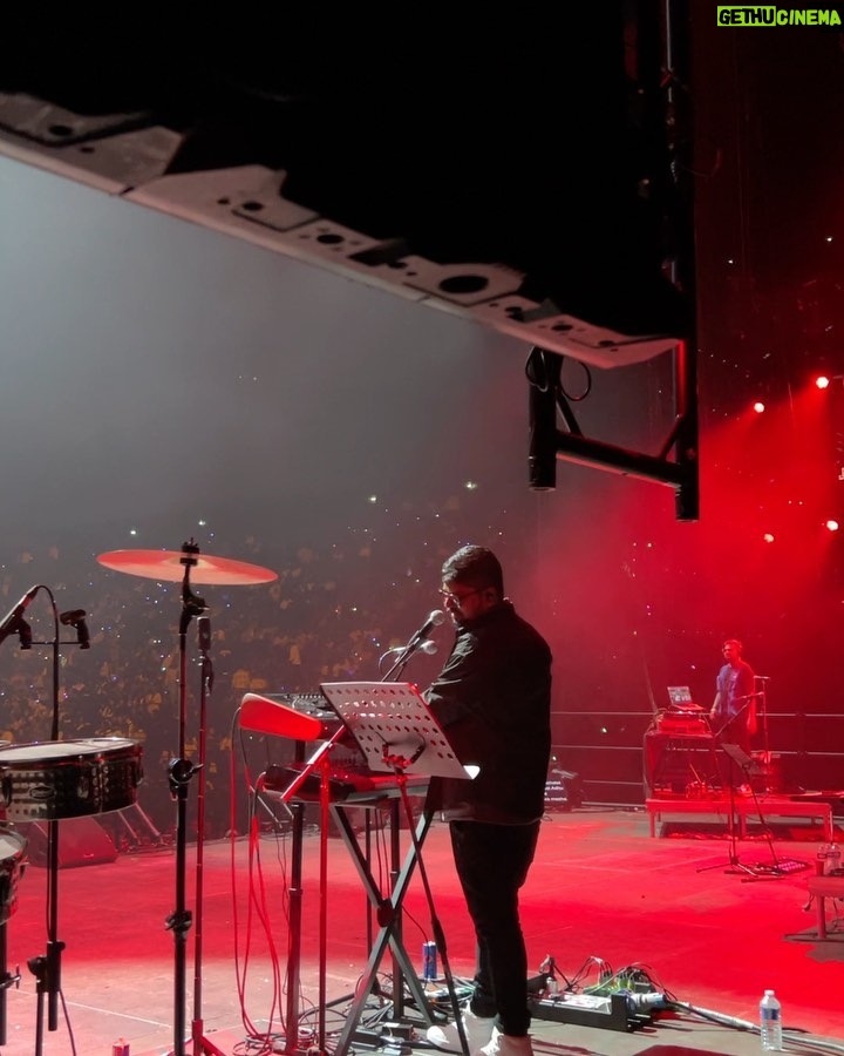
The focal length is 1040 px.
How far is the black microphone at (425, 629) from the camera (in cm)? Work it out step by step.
Opposite edges: (442, 610), (411, 649)
Physical span parallel to the image plane ≈ 18.2 cm
Apparent span = √((442 − 411)² + (649 − 610)²) = 50 px
Distance = focal length × physical span ÷ apparent span = 1040 × 18.2 ÷ 50 = 378.6 cm
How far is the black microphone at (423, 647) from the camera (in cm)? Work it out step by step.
Opposite edges: (388, 649), (438, 648)
Physical span parallel to the image plane ≈ 17.6 cm
Apparent span = √((438 − 388)² + (649 − 648)²) = 50 px
Distance = focal length × physical span ÷ apparent span = 1040 × 17.6 ÷ 50 = 366.1 cm
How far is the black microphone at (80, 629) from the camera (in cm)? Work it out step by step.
Opposite edges: (76, 609), (82, 649)
Physical span parallel to the image plane ≈ 15.5 cm
Apparent span = √((82 − 76)² + (649 − 609)²) = 40 px
Distance = focal length × physical span ÷ apparent span = 1040 × 15.5 ÷ 40 = 403.0 cm
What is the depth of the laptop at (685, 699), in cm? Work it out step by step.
Opposite edges: (670, 706), (701, 706)
Physical span parallel to the image plane ≈ 32.9 cm
Apparent span = 701 − 670 = 31 px
Distance = focal length × physical span ÷ apparent span = 1040 × 32.9 ÷ 31 = 1103.7 cm
